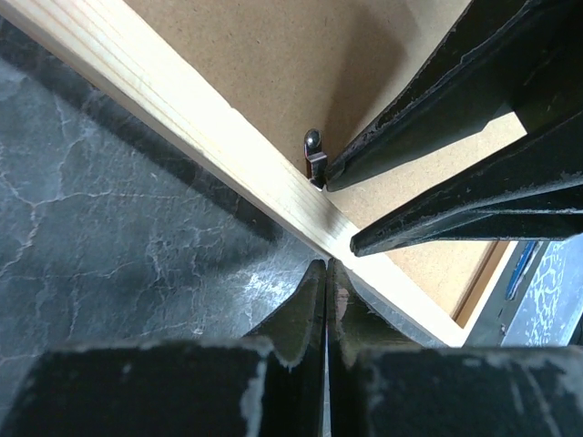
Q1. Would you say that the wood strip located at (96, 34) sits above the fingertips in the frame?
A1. yes

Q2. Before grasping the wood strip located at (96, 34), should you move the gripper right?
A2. no

